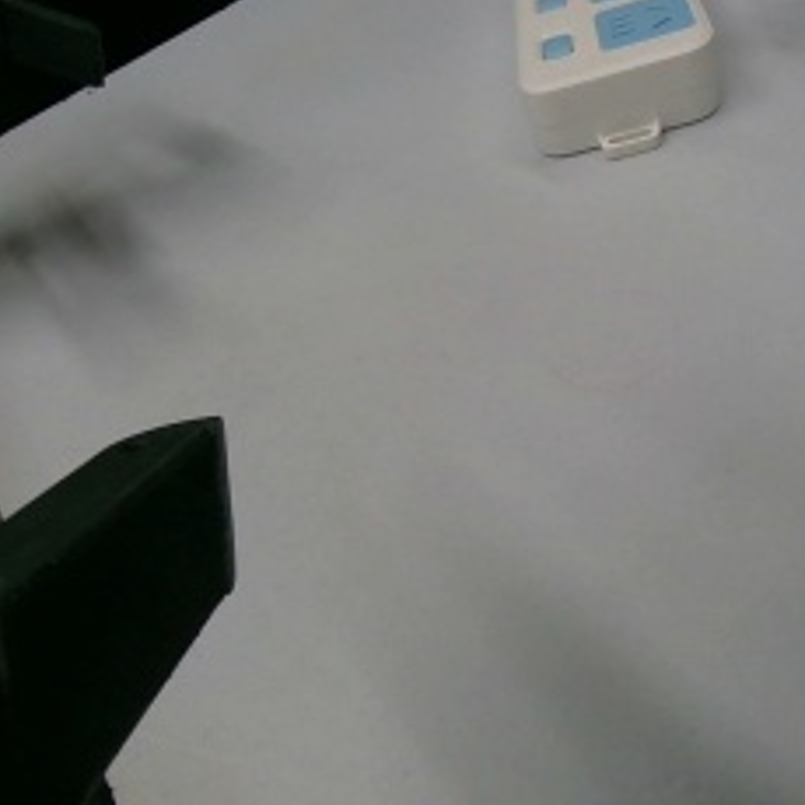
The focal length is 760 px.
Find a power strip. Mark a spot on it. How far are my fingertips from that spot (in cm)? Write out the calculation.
Where the fingertips would meet: pixel (573, 428), depth ≈ 11.2 cm
Power strip: pixel (621, 68), depth ≈ 25.9 cm
Forward = object depth - fingertip depth = 25.9 - 11.2 = 14.7 cm
Right of the fingertips ≈ 2.8 cm
Down from the fingertips ≈ -11.4 cm
Straight-line distance = √(forward² + right² + down²) = √(14.7² + 2.8² + (-11.4)²) = 18.8 cm
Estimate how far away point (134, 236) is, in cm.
35.2
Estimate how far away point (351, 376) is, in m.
0.243
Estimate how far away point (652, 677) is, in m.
0.156
